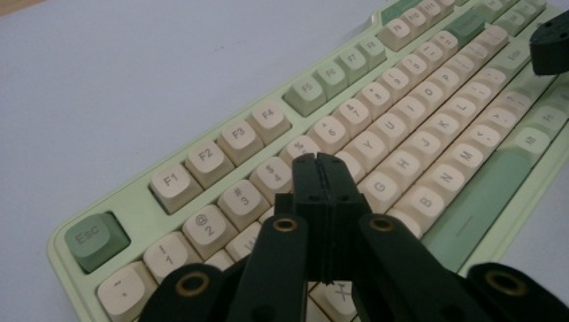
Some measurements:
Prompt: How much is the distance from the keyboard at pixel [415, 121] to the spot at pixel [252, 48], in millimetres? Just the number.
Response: 145

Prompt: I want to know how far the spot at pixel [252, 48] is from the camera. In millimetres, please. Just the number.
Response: 240

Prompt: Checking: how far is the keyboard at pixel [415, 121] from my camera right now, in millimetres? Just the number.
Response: 160

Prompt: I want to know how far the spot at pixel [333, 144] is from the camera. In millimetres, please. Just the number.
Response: 147

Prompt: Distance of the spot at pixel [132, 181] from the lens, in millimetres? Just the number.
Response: 137

